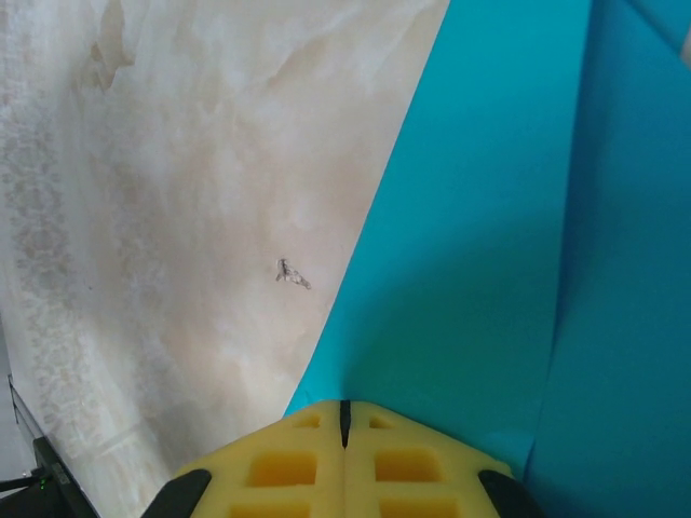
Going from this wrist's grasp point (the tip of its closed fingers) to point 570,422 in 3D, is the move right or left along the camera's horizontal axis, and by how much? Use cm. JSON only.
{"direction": "right", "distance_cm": 3.3}

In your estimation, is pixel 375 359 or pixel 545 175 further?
pixel 375 359

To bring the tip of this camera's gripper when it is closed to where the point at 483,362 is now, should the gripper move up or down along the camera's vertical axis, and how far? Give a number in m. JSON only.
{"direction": "up", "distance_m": 0.019}

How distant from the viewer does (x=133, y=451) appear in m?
0.224

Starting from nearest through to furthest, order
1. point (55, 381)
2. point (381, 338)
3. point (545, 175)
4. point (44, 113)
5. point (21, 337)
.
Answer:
point (545, 175) → point (381, 338) → point (44, 113) → point (55, 381) → point (21, 337)

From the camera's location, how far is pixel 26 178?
1.020 feet

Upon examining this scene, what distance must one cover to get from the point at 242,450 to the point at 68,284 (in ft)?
0.835

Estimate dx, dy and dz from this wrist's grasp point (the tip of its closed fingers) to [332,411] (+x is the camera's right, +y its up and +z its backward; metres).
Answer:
(-0.003, 0.006, 0.010)

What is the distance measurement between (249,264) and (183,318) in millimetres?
52

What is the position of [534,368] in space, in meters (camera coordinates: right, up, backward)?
(0.030, -0.016, -0.066)

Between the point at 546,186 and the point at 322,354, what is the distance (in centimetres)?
5.9

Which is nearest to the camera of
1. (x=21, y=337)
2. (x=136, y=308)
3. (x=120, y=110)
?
(x=120, y=110)

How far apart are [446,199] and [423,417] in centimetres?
4.1

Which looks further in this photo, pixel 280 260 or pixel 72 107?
pixel 72 107

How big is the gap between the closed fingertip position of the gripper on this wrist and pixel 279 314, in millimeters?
33

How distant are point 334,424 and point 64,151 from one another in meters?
0.232

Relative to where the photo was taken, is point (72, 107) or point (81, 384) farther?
point (81, 384)

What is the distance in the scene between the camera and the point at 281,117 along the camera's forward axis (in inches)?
3.84

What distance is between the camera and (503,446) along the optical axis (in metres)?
0.071

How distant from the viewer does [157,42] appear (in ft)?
0.441

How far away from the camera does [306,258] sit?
3.90 inches

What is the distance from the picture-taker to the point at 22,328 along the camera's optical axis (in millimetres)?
439

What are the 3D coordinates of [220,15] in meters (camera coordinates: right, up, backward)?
(-0.032, 0.064, -0.108)

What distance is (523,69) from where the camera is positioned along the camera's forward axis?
60 mm

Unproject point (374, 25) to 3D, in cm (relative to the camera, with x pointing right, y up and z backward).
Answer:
(0.5, 4.3, -7.6)

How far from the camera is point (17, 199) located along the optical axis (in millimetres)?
348

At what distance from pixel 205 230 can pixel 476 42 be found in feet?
0.312
